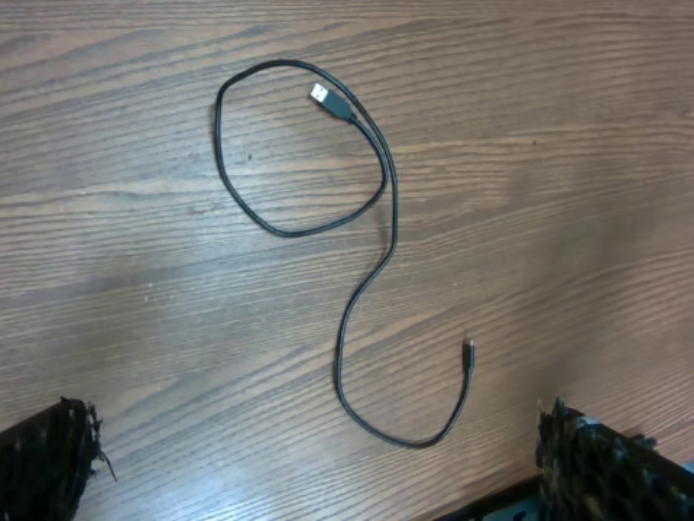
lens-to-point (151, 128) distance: 37.5 cm
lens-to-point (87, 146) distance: 35.8 cm
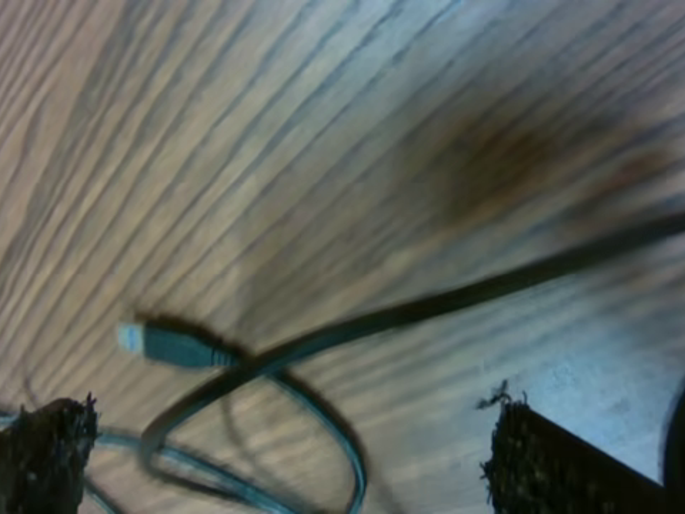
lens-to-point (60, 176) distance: 16.8 cm
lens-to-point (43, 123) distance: 16.2 cm
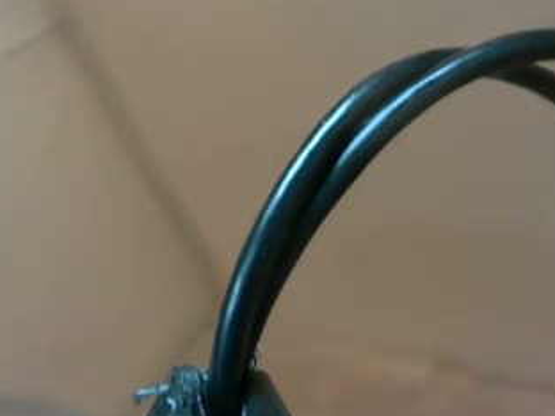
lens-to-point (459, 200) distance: 66.0 cm
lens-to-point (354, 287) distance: 90.1 cm
